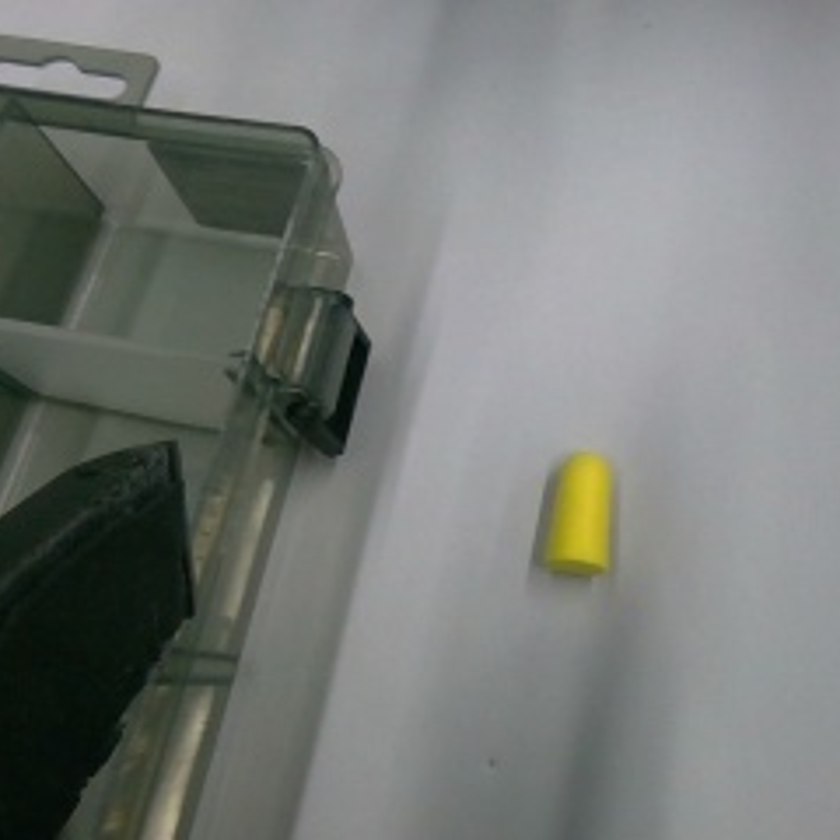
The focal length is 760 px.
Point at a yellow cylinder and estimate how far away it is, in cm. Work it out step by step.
Pixel: (579, 512)
Opposite edges: (579, 453), (579, 575)
Span in the image = 575 - 453 = 122 px
Physical span ≈ 2.4 cm
Distance from the camera = focal length · physical span / span in the image = 760 · 2.4 / 122 = 15.0 cm
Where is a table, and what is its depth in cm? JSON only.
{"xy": [803, 264], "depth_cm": 18.0}
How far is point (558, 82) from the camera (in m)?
0.200
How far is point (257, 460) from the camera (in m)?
0.134
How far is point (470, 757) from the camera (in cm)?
14.6
